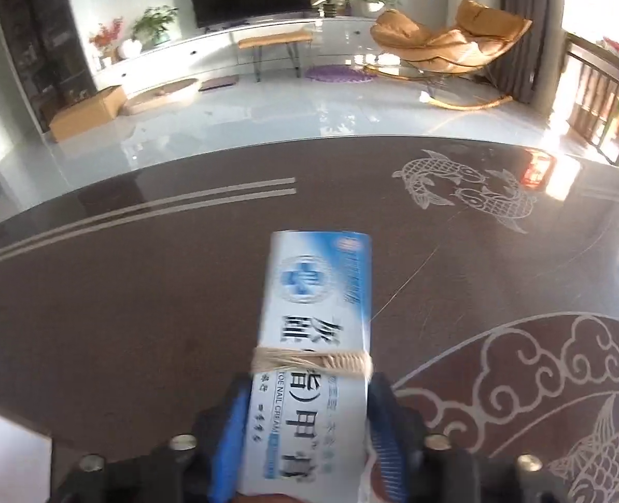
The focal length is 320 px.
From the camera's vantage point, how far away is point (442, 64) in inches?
51.97

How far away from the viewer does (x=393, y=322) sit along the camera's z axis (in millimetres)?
144

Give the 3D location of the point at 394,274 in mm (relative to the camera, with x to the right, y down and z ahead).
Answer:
(44, 11, 163)

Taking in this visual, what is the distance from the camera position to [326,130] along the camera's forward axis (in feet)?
4.74

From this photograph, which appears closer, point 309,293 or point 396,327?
point 309,293

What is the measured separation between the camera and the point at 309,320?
0.319 ft

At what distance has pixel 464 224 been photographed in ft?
0.62

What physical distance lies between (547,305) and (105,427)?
0.798 ft

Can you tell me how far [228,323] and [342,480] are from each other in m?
0.10

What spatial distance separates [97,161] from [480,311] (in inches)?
83.29

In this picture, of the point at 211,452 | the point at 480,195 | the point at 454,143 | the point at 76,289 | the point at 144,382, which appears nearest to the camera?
the point at 211,452

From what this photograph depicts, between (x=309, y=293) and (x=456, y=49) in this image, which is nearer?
(x=309, y=293)

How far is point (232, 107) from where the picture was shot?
1.77 metres

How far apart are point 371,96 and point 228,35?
1232 mm

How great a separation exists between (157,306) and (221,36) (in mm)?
2526

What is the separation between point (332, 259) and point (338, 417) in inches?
2.07

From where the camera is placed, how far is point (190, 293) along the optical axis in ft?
0.54

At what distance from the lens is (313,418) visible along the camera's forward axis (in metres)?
0.08

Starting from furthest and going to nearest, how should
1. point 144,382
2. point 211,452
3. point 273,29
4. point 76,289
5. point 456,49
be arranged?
point 273,29, point 456,49, point 76,289, point 144,382, point 211,452

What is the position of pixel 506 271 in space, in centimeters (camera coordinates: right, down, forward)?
(11.5, 0.8, 16.1)

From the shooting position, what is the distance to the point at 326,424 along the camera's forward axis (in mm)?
79

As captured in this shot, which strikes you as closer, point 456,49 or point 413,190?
point 413,190

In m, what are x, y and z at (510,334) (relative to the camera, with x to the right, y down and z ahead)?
(0.102, 0.038, 0.134)
